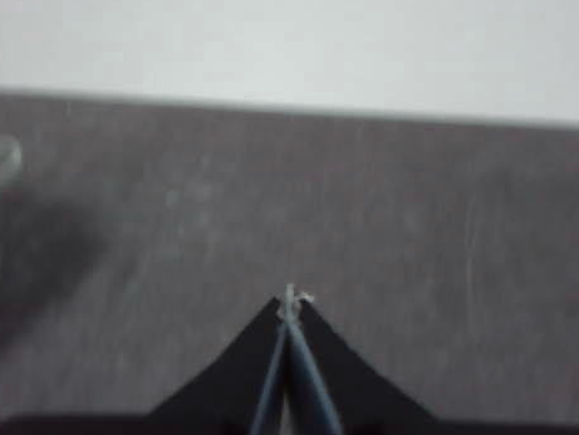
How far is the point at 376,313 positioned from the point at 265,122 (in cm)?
37.5

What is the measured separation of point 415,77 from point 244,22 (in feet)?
0.78

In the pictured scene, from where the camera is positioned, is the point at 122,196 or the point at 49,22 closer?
the point at 122,196

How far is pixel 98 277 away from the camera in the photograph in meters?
0.43

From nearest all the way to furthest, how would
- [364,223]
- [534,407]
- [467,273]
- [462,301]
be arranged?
[534,407] < [462,301] < [467,273] < [364,223]

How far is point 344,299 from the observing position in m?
0.42

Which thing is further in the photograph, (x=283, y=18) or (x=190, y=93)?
(x=190, y=93)

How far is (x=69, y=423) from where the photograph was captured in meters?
0.06

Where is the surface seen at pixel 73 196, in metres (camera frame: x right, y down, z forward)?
(-0.203, -0.020, 0.536)

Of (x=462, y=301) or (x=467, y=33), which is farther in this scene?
(x=467, y=33)

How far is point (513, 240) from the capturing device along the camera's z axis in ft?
1.65

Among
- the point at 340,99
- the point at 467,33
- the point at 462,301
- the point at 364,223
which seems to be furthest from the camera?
the point at 340,99

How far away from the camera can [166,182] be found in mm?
569

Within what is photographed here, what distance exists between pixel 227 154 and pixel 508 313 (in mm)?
344

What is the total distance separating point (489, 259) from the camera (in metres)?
0.48

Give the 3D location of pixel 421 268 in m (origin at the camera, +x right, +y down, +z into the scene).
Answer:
(0.107, 0.041, 0.461)

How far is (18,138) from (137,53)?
20.2 cm

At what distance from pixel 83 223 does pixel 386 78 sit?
1.458 ft

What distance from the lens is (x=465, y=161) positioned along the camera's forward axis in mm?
643

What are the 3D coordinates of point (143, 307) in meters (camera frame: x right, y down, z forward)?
(-0.104, 0.064, 0.407)

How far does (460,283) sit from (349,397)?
383 millimetres

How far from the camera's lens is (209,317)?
0.40 m

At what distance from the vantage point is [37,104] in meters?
0.73
